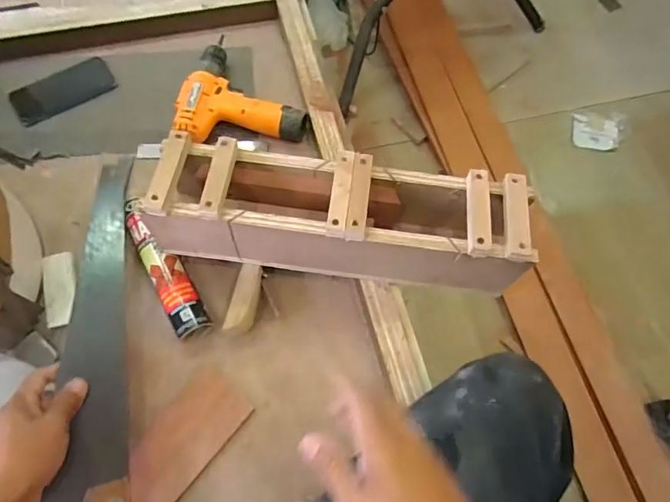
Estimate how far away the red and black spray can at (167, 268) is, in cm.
63.2
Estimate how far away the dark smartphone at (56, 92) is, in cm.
75.5
